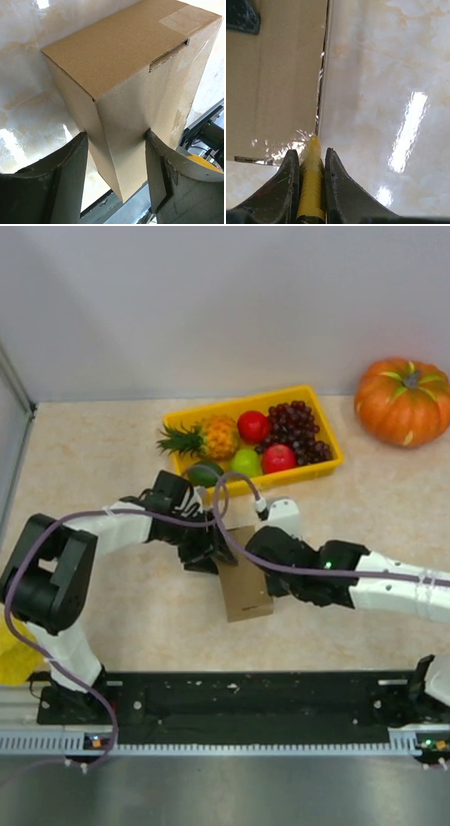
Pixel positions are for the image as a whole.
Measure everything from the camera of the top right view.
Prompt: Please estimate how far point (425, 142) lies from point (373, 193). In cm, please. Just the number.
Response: 6.8

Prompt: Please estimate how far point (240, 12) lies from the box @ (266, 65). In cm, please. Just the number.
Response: 3.9

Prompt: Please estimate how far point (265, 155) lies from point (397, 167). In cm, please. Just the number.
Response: 12.4

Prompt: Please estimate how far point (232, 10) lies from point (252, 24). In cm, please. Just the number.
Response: 1.6

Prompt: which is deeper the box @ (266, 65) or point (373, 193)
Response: point (373, 193)

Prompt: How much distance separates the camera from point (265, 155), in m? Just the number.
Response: 0.212

